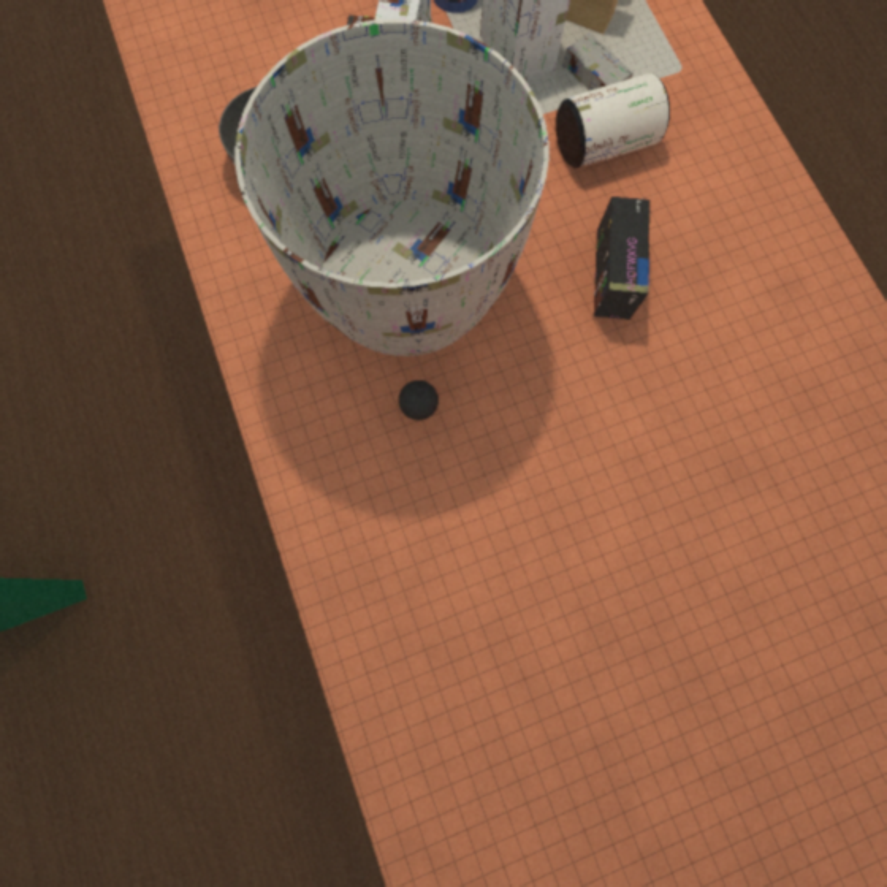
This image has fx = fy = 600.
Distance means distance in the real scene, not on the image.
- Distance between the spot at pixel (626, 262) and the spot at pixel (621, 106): 0.184 m
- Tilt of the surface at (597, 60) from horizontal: 0 degrees
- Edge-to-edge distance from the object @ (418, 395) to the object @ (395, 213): 0.029 m
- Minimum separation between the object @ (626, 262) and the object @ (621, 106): 0.068 m
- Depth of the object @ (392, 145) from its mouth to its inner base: 0.203 m
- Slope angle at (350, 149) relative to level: 80 degrees
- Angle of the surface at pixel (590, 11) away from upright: 0 degrees
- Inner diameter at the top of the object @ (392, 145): 0.244 m
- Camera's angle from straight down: 14 degrees
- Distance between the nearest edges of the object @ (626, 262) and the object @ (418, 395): 0.201 m
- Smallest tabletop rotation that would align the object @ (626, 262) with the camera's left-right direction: 85 degrees
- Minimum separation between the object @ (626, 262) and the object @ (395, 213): 0.100 m
